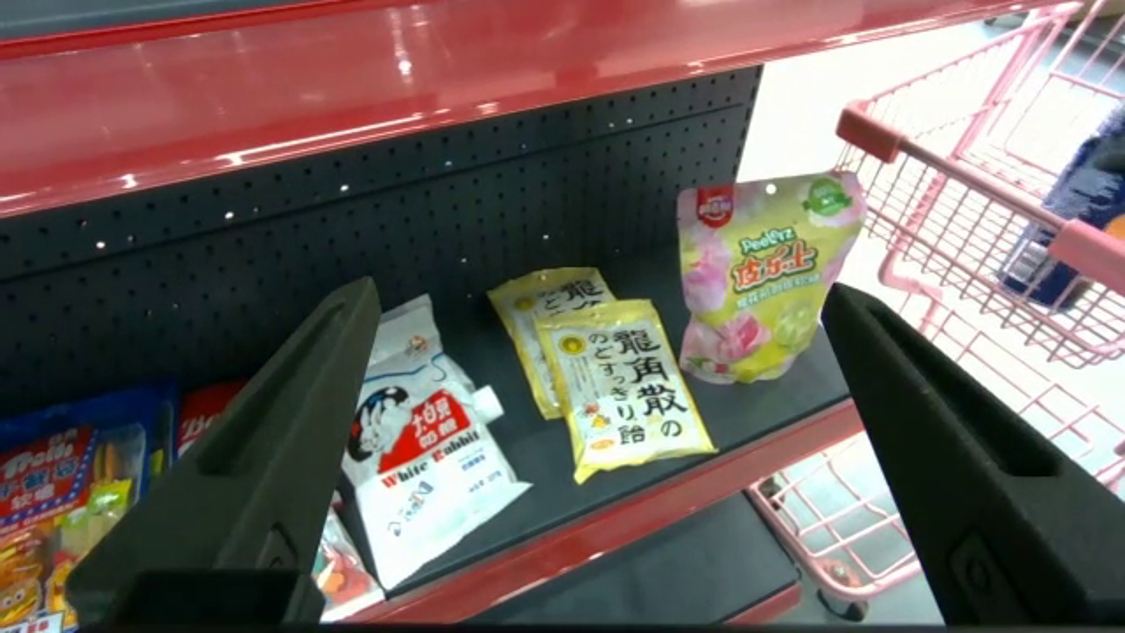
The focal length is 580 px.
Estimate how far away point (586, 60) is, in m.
0.192
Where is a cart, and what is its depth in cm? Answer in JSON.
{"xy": [967, 138], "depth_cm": 75.8}
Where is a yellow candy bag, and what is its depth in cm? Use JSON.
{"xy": [635, 422], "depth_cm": 53.3}
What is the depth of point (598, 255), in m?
0.711
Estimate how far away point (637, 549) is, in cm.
86.3
